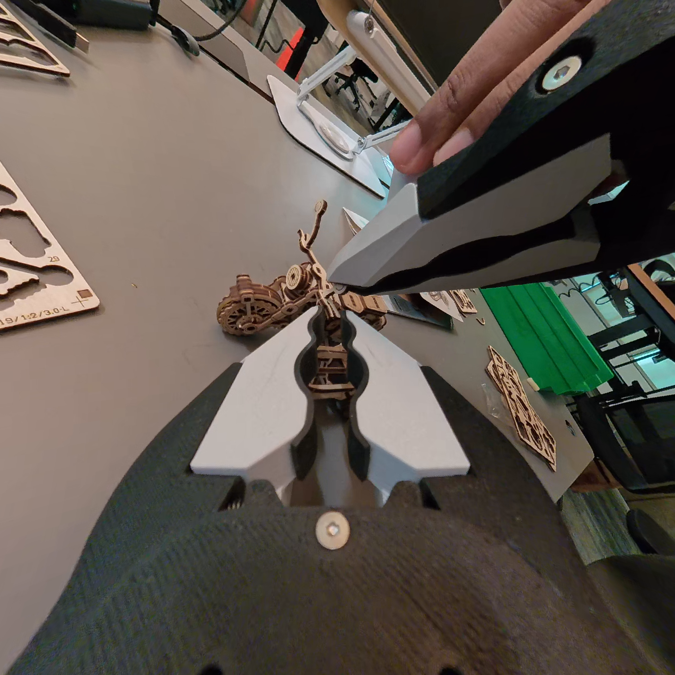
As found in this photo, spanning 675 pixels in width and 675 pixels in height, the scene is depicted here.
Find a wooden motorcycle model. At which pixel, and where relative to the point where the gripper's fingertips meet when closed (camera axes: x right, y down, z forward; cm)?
[255, 310], offset (-4.6, -0.1, 0.6)

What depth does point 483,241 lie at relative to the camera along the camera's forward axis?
0.351 feet

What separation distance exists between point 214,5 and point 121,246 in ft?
11.739

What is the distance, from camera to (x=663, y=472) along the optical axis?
5.239ft

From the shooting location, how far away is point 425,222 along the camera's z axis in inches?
3.28

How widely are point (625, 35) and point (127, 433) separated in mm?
178

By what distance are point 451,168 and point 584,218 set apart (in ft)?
0.169

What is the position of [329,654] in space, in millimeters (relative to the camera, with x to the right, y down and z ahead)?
(-1, 42, 38)

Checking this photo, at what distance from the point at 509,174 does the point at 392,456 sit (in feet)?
0.235

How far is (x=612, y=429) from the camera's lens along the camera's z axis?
1811mm

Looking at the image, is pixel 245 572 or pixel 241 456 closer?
pixel 245 572

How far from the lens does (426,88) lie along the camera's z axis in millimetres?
374

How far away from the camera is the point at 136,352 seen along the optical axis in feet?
0.448

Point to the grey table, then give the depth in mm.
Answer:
(146,175), 193 mm

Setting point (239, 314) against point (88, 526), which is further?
point (239, 314)

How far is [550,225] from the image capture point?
9.1 cm

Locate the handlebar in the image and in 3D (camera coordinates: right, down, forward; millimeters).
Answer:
(315,233), at (-13, -59, 161)

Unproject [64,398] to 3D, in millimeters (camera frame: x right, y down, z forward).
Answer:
(-108, 24, 112)

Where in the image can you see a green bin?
[540, 336]

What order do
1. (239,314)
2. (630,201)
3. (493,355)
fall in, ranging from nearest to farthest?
(630,201)
(239,314)
(493,355)

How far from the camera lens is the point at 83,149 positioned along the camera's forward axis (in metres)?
0.172
